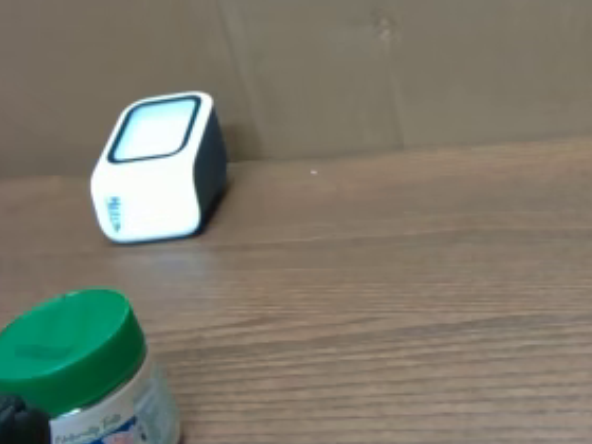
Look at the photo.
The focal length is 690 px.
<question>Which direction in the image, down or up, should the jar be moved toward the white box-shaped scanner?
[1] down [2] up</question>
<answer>2</answer>
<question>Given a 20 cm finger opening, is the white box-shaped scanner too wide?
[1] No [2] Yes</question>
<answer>1</answer>
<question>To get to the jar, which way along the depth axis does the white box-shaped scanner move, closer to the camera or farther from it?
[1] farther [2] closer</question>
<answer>2</answer>
